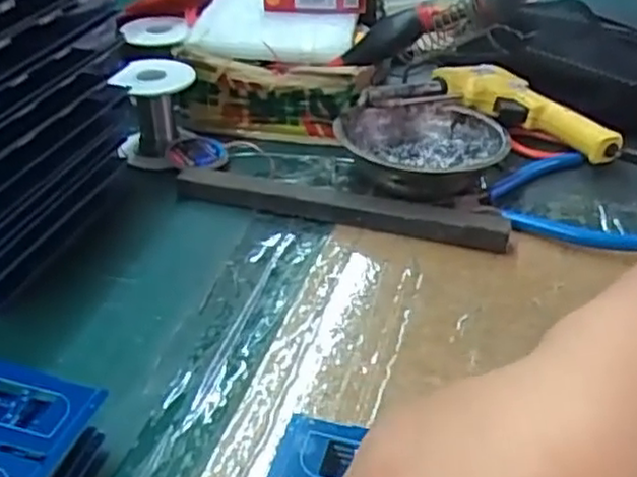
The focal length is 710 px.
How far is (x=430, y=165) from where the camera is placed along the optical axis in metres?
0.515

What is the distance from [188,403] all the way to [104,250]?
0.151m

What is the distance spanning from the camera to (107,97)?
0.490 meters

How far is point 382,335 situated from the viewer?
0.401m

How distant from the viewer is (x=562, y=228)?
471 mm

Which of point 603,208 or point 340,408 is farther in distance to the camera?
point 603,208

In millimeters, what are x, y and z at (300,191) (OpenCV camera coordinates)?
(-13, -33, 495)

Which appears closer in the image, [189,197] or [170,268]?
[170,268]

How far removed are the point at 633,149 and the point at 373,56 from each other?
228mm

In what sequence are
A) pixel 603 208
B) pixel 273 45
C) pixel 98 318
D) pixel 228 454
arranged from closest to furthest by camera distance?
pixel 228 454 → pixel 98 318 → pixel 603 208 → pixel 273 45

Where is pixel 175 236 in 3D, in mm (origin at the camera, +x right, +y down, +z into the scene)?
(-96, -1, 485)

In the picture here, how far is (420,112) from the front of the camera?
569 millimetres

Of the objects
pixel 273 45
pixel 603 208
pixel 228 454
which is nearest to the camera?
pixel 228 454

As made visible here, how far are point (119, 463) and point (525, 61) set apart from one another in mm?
469

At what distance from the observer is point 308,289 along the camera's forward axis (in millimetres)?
436

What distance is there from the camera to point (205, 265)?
1.508 feet

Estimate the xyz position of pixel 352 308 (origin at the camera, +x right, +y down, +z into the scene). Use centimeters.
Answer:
(2.0, 4.0, 41.5)

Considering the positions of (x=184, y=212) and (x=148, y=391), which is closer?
(x=148, y=391)

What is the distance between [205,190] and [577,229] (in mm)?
259

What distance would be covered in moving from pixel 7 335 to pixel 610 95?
1.560 feet

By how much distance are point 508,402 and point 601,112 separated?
420 mm

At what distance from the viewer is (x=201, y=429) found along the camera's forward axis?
355mm

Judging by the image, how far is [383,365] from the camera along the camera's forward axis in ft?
1.263
